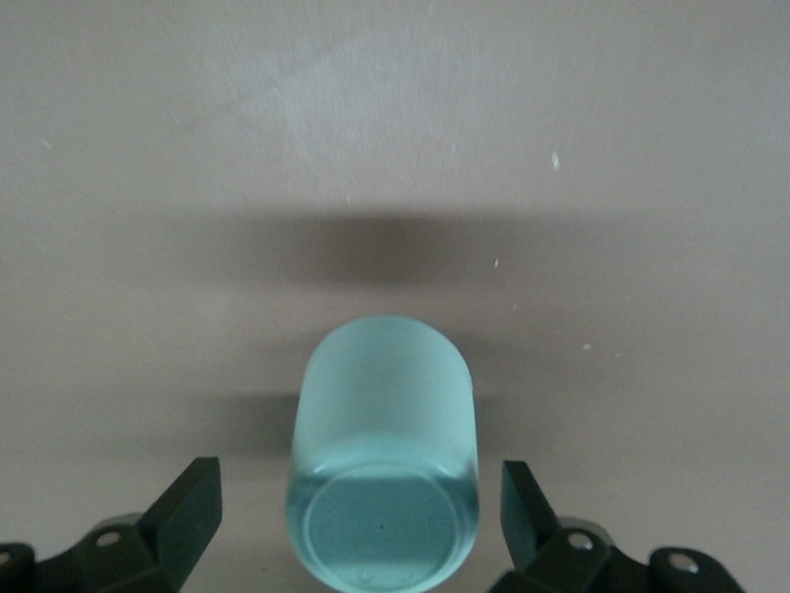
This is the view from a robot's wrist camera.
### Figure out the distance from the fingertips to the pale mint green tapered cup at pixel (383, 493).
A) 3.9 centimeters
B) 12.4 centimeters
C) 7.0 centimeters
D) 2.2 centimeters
A) 3.9 centimeters

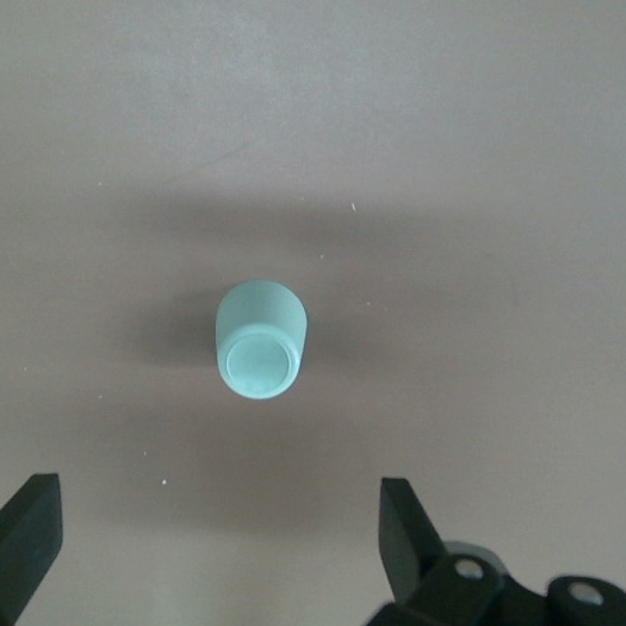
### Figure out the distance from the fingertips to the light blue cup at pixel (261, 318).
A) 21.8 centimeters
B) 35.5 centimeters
A) 21.8 centimeters

